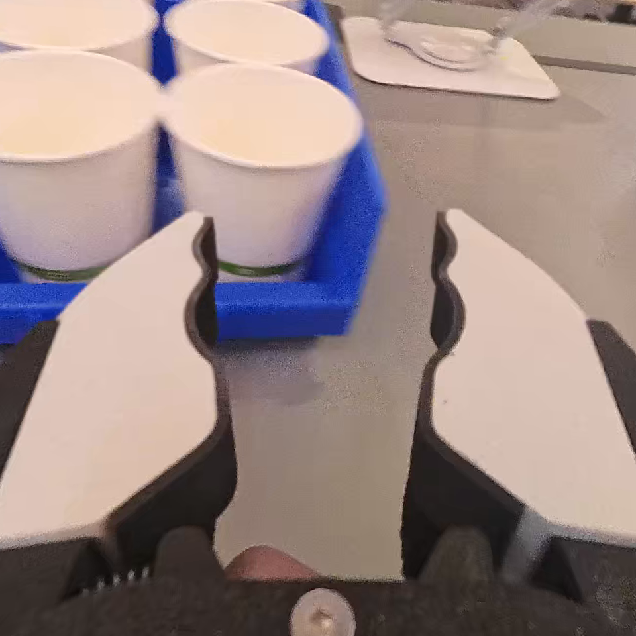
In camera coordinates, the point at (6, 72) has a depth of 22.7 cm.
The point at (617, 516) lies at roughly 6.4 cm from the camera.
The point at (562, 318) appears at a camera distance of 9.1 cm.
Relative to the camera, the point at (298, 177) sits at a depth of 22.4 cm.
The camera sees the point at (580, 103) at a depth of 54.0 cm.
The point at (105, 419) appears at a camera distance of 7.6 cm.
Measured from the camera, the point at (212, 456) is 7.3 cm away.
